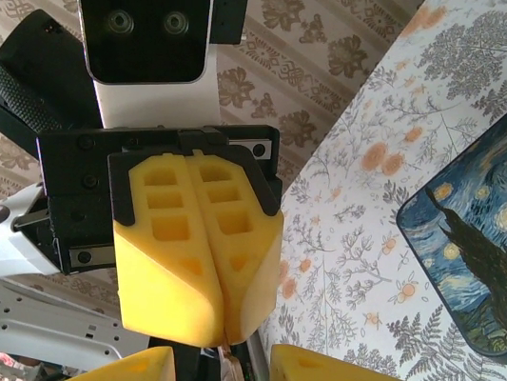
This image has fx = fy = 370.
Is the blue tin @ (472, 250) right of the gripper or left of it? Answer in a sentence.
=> Relative to the end effector, the blue tin @ (472, 250) falls on the right.
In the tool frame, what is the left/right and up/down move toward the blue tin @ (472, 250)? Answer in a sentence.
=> To line the gripper up with the blue tin @ (472, 250) in its own frame, it should move 5.9in to the right and 1.4in down.
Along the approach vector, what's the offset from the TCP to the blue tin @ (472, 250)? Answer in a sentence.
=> The along-axis distance from the fingertips to the blue tin @ (472, 250) works out to 4.7in.
